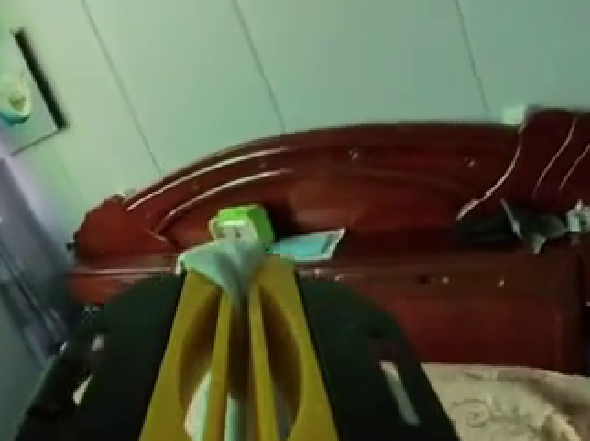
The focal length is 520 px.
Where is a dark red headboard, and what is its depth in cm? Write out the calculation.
Location: (365, 182)
Opposite edges: (392, 124), (402, 236)
Apparent size = sqrt((402 - 392)**2 + (236 - 124)**2) = 112 px
Real size ~ 30.7 cm
Depth = focal length * real size / apparent size = 520 * 30.7 / 112 = 142.5 cm
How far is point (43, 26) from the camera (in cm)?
196.7
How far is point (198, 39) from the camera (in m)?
1.583
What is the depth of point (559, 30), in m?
0.984
